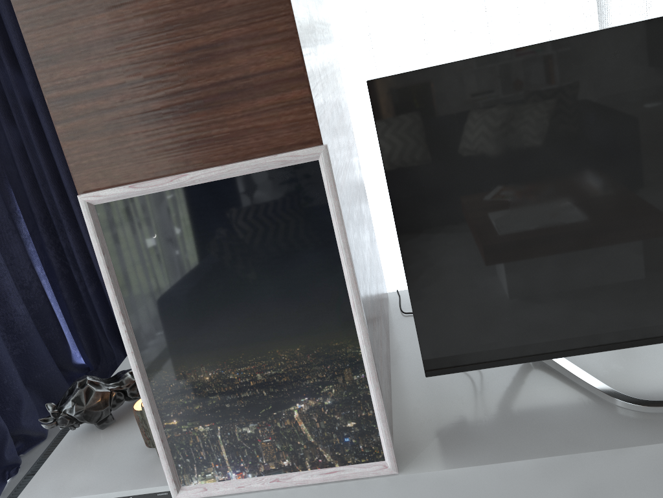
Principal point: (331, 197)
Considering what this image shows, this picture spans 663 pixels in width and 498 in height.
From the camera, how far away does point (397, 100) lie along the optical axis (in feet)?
3.86

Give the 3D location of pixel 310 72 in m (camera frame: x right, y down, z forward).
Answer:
(-0.04, -0.23, 1.07)

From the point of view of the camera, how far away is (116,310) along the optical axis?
3.81 feet

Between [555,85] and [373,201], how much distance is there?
1.56 meters

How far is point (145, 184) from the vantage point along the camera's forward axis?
43.0 inches

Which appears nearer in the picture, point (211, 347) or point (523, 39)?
point (211, 347)

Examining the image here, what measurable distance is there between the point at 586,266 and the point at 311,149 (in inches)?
26.2

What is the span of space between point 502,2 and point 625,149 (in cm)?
144

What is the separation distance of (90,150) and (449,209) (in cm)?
74

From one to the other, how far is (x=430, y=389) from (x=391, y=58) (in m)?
1.51

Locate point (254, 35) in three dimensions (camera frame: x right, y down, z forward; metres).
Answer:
(-0.14, -0.29, 1.02)

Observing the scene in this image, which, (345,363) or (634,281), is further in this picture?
(634,281)

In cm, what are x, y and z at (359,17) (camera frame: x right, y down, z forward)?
(12, -76, 243)

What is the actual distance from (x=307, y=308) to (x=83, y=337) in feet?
7.05

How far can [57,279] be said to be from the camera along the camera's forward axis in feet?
9.05

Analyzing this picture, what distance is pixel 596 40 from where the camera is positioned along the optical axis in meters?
1.11

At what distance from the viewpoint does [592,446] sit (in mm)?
1147

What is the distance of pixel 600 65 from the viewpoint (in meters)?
1.13

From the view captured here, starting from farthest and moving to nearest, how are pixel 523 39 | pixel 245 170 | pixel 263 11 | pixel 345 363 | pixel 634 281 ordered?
pixel 523 39
pixel 634 281
pixel 345 363
pixel 245 170
pixel 263 11

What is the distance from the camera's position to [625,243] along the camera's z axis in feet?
4.01

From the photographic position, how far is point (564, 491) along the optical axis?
1165 millimetres

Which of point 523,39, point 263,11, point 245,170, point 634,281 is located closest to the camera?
point 263,11
